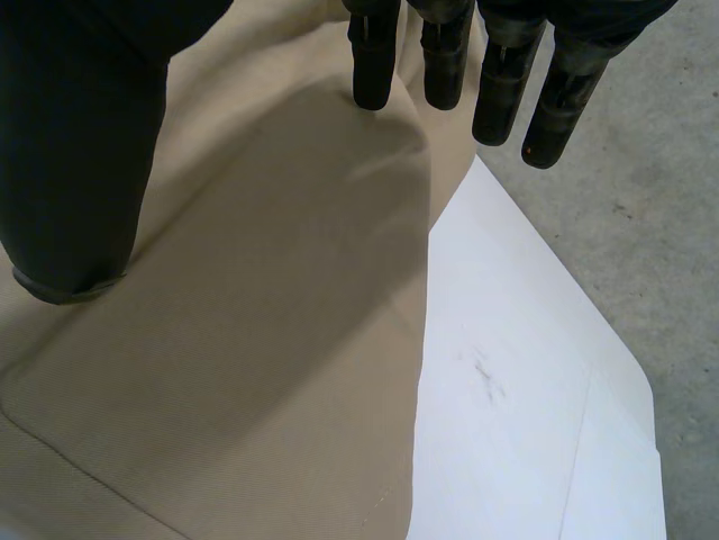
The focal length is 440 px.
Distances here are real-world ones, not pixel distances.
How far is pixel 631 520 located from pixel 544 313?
8.27 inches

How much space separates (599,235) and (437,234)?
337 mm

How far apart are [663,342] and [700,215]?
187mm

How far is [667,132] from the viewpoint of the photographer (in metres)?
0.56

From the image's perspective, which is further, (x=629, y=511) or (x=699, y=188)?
(x=699, y=188)

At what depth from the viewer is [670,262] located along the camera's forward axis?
59.8cm

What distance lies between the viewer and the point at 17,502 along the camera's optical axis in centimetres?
13.1

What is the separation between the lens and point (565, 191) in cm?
63.9

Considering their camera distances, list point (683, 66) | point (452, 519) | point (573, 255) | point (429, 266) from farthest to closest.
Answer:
point (573, 255)
point (683, 66)
point (429, 266)
point (452, 519)

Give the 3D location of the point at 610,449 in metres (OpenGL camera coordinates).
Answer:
(0.251, -0.180, -0.432)

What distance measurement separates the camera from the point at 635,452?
1.535 ft

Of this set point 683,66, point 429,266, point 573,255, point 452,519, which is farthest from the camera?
point 573,255

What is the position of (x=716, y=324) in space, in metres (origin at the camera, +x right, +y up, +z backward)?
(0.487, -0.078, -0.591)

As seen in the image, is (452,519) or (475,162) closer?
(452,519)

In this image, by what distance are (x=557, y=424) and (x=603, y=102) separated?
0.43 metres

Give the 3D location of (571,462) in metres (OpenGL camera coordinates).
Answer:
(0.183, -0.166, -0.372)

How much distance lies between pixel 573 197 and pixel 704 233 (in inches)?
6.47

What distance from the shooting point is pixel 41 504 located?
0.13m

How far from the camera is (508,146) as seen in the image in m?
0.66

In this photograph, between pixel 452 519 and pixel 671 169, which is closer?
pixel 452 519

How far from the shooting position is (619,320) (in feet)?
2.14

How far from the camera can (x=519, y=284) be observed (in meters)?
0.50

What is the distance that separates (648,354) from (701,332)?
73 millimetres
